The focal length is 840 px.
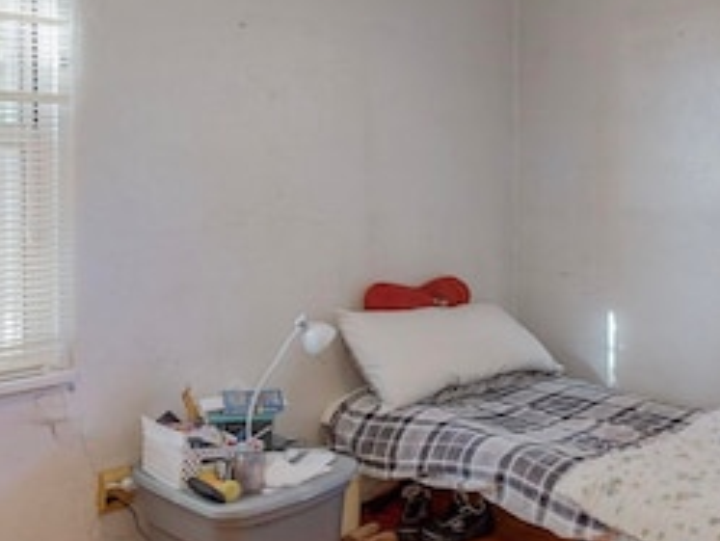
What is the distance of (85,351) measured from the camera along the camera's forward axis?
9.19ft

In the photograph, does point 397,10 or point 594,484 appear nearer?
point 594,484

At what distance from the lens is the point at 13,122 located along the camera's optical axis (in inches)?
103

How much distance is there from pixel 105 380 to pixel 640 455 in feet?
5.36

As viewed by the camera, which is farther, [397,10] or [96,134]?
[397,10]

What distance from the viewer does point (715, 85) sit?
3013 millimetres

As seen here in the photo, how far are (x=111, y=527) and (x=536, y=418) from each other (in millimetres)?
1350

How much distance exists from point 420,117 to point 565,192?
737 millimetres

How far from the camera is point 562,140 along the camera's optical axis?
12.0 ft

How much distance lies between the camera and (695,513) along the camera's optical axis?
82.0 inches

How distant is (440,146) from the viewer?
3609 mm

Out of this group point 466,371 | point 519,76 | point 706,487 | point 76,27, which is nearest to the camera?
point 706,487

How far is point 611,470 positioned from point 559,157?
170 centimetres

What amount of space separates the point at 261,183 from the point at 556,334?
150 cm

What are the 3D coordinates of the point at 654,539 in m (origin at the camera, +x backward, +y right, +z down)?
(-2.10, 0.75, 0.68)

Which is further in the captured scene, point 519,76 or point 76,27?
point 519,76

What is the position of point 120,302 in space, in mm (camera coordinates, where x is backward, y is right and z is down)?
(-2848, -698, 80)

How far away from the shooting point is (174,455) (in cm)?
264

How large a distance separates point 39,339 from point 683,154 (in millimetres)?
2309

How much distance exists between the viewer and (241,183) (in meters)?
3.06

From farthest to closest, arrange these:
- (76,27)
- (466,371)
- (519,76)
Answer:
(519,76)
(466,371)
(76,27)

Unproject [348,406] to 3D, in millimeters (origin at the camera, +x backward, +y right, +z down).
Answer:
(-3245, -11, 485)

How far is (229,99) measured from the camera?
2999mm
